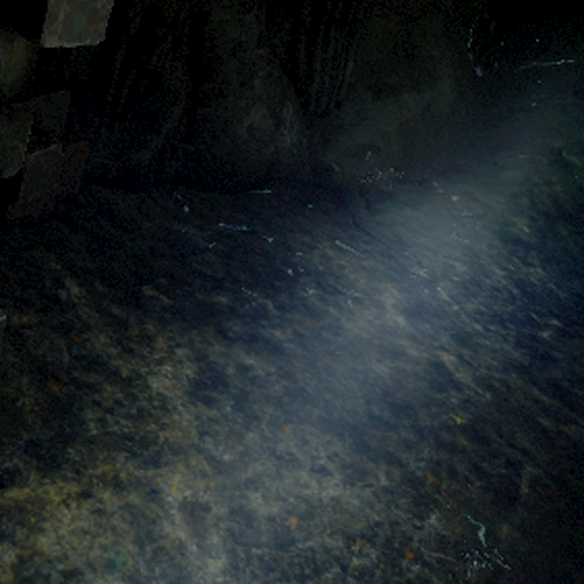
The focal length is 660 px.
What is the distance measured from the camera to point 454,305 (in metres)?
6.43

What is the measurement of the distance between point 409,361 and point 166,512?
2590 millimetres

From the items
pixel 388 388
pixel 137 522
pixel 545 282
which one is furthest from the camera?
pixel 545 282

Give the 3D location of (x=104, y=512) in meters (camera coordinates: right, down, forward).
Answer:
(-0.86, 1.02, 2.88)

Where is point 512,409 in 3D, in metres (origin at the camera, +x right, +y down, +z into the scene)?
(1.53, 0.87, 5.11)

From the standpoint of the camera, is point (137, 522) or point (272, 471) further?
point (272, 471)

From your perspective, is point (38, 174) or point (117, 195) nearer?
point (38, 174)

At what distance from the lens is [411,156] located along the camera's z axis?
30.8ft

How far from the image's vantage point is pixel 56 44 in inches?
90.6

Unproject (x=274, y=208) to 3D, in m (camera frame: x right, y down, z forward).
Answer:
(-0.23, -0.83, 6.89)

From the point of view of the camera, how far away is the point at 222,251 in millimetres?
5471

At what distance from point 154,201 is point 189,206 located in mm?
408

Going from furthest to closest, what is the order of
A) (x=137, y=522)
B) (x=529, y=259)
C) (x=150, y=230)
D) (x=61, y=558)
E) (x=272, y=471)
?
(x=529, y=259)
(x=150, y=230)
(x=272, y=471)
(x=137, y=522)
(x=61, y=558)

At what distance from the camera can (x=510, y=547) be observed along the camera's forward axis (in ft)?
12.7

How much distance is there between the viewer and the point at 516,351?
6064 mm

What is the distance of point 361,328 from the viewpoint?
17.3ft

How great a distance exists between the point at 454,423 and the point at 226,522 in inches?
80.7

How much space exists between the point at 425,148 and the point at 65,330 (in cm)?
707

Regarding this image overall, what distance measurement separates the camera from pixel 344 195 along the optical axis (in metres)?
8.06

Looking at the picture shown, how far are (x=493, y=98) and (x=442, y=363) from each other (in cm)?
701

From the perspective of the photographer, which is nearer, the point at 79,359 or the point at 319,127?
the point at 79,359

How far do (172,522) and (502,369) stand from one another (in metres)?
3.41

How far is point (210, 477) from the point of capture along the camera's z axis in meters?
3.31
